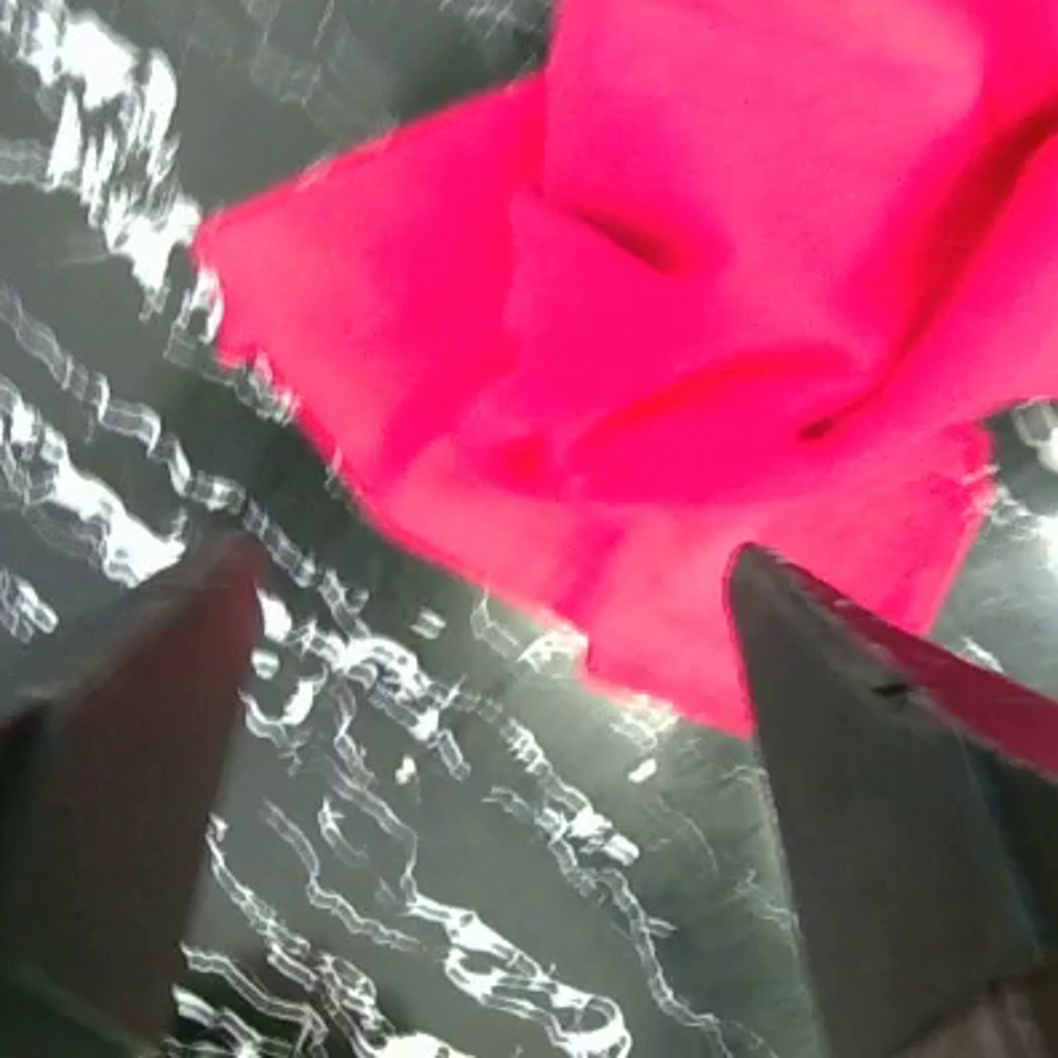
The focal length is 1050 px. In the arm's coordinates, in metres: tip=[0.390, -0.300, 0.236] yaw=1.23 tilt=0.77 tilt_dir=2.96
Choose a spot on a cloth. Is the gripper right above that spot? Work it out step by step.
Cloth: pixel (885, 150)
Going straight down, the gripper lands at: (588, 426)
Gap right in the image: about 0.082 m
Gap up in the image: about 0.082 m
Image right, in the arm's axes = (cos(yaw), sin(yaw)) = (cos(1.23), sin(1.23)) = (0.334, 0.942)
Image up, in the arm's axes = (-sin(yaw), cos(yaw)) = (-0.942, 0.334)
Move = gap right * image right + gap up * image up = 0.082 * (0.334, 0.942) + 0.082 * (-0.942, 0.334) = (-0.050, 0.105) m
Target = tip + move = (0.390, -0.300) + (-0.050, 0.105) = (0.340, -0.195) m
Distance to move = sqrt((-0.050)^2 + 0.105^2) = 0.116 m
Lined up (within 0.02 m)? 0.116 >= 0.02, so no
